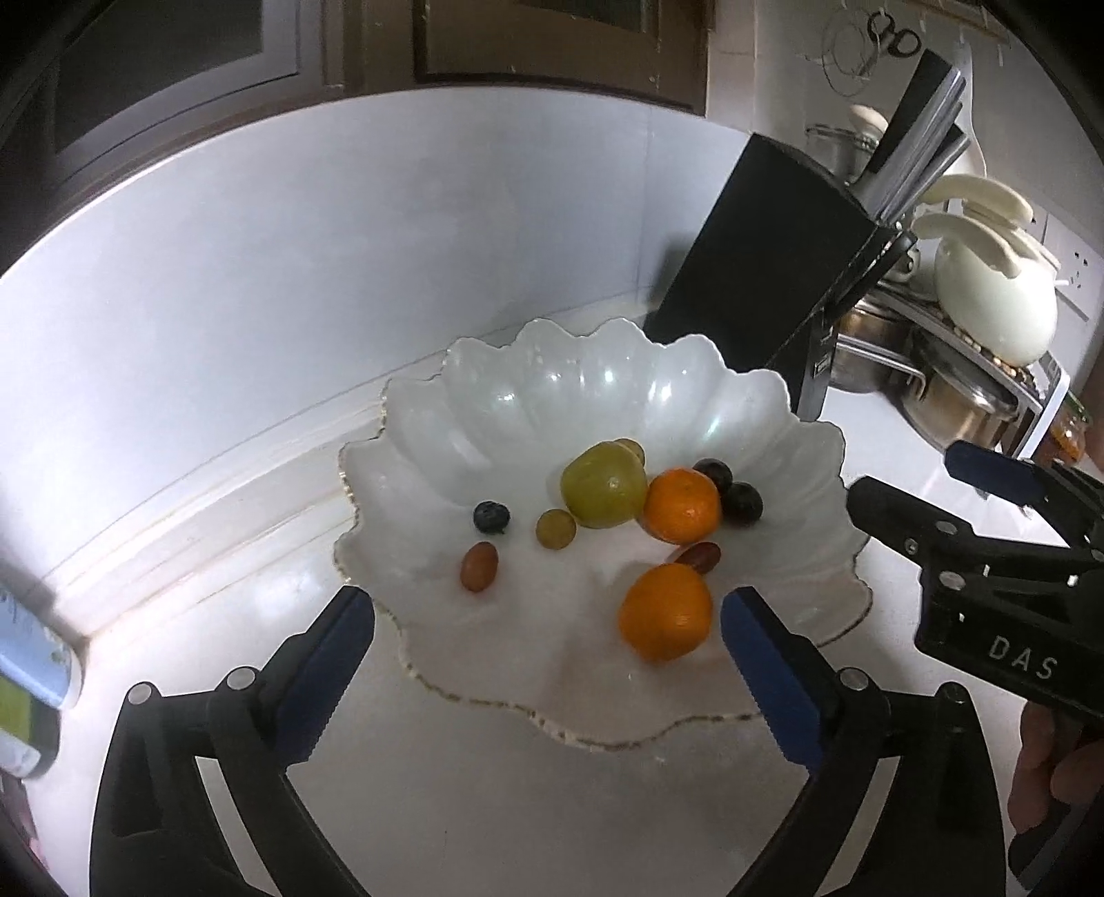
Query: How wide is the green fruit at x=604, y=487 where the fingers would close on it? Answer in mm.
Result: roughly 47mm
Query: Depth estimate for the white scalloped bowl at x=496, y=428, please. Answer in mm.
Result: roughly 286mm
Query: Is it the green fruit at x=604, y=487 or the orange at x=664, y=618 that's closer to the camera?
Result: the orange
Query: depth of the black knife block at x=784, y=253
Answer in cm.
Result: roughly 22.8cm
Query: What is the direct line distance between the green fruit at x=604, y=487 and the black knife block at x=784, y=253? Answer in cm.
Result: roughly 20.3cm
